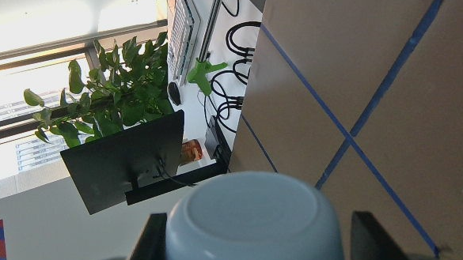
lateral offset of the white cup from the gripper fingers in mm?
left by 5 mm
